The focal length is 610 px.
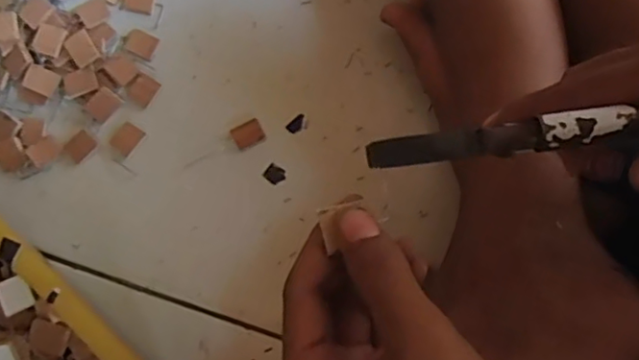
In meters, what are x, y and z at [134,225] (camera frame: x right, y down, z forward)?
(-0.145, 0.035, 0.488)

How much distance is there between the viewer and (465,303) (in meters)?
0.37

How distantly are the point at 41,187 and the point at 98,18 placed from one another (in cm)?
14.4

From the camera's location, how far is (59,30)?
0.50 metres

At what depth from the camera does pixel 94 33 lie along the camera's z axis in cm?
50.2

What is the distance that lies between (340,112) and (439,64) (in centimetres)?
9.3

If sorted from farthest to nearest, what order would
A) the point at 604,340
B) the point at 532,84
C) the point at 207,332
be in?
1. the point at 207,332
2. the point at 532,84
3. the point at 604,340

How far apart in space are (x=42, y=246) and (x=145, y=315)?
0.10 m

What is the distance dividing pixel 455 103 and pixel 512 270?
0.14m

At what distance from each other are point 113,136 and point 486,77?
29.2cm

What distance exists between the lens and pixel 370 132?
48.9cm

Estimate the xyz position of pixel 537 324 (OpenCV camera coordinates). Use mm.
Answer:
(124, 83, 340)

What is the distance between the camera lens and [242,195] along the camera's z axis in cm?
48.6

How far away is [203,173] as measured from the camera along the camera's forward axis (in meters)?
0.49

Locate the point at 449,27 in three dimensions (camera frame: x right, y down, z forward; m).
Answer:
(0.091, -0.108, 0.423)

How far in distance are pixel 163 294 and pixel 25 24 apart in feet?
0.79

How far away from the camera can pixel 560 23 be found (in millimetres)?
391

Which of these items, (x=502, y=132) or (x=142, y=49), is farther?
(x=142, y=49)

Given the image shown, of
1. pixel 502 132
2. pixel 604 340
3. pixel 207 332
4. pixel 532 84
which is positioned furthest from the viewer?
pixel 207 332

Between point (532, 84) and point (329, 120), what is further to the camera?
point (329, 120)

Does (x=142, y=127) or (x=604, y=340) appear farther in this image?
(x=142, y=127)

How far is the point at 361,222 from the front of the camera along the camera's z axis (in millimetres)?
246

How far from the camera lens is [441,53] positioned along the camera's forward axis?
1.426 ft
